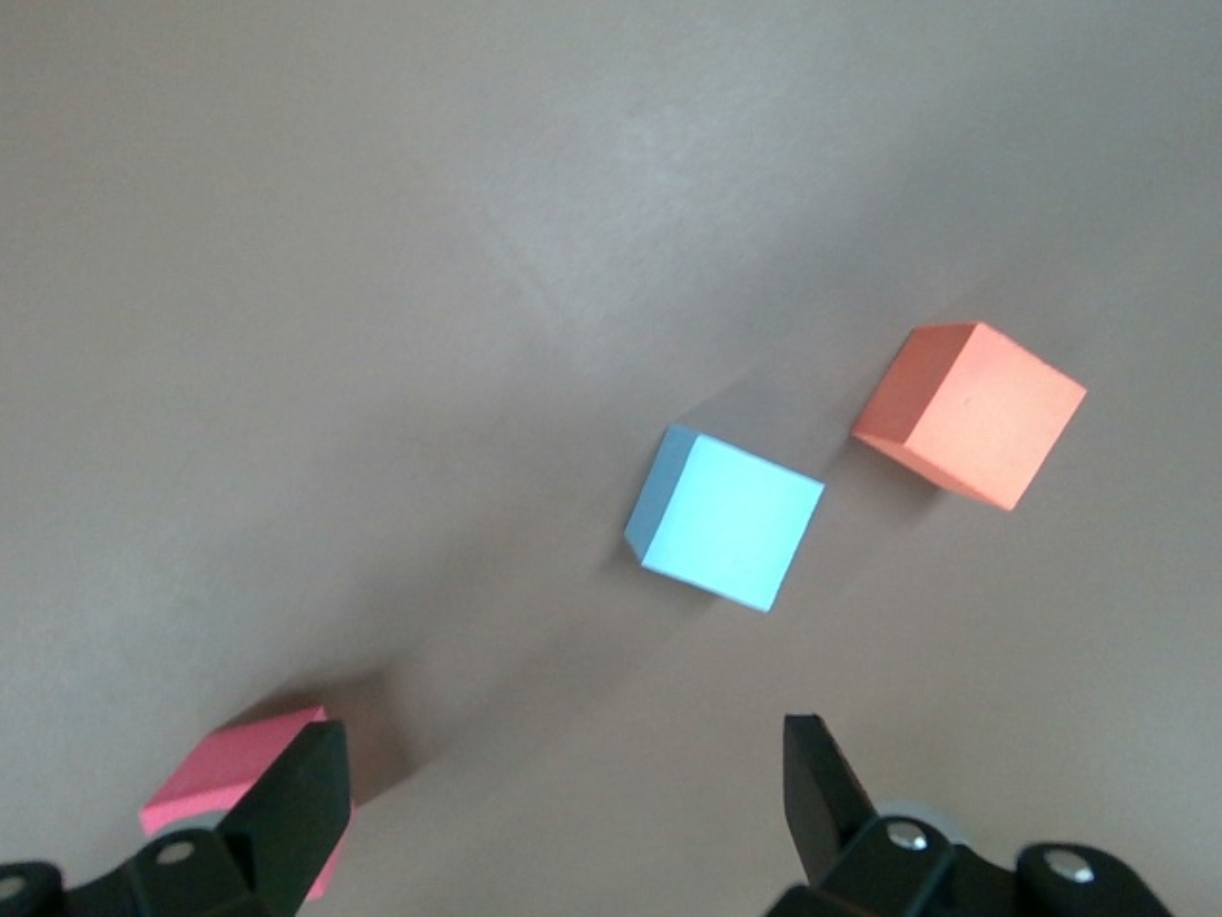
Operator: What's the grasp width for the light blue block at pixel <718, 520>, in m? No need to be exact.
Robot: 0.07 meters
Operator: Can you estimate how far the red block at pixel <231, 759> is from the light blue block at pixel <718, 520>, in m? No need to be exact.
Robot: 0.24 meters
